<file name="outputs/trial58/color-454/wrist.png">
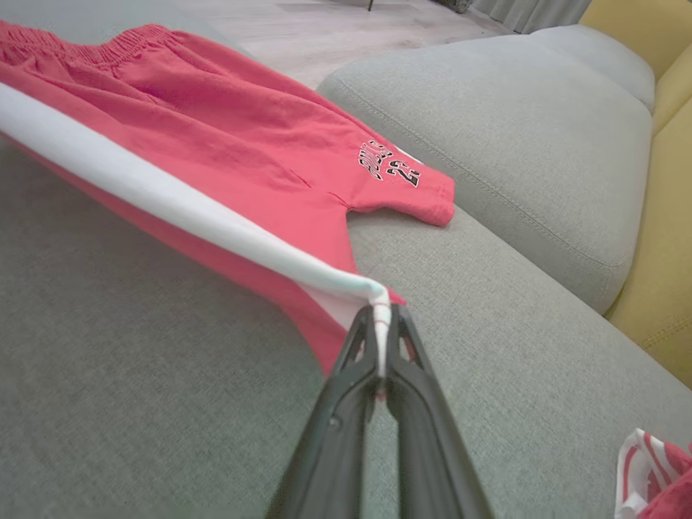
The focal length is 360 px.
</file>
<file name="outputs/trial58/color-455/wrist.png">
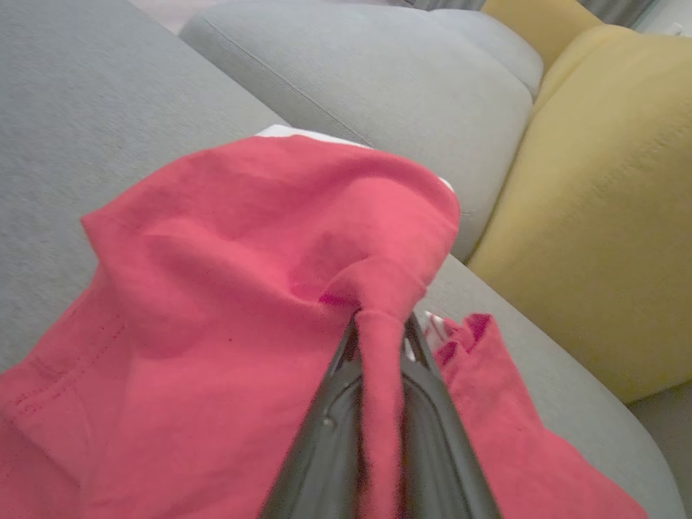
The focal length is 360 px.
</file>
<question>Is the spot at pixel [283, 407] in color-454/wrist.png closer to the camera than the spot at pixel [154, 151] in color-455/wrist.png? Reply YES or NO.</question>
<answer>YES</answer>
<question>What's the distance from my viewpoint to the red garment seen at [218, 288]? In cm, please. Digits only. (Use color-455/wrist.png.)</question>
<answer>12</answer>
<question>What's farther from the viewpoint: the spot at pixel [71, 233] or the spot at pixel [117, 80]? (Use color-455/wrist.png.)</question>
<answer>spot at pixel [117, 80]</answer>
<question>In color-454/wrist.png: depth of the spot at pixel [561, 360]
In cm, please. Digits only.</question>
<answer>24</answer>
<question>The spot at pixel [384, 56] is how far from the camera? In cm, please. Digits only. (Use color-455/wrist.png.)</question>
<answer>70</answer>
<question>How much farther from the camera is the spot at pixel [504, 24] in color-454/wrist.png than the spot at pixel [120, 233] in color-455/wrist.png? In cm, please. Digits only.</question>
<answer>294</answer>
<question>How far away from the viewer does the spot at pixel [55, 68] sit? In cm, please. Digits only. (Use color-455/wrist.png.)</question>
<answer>28</answer>
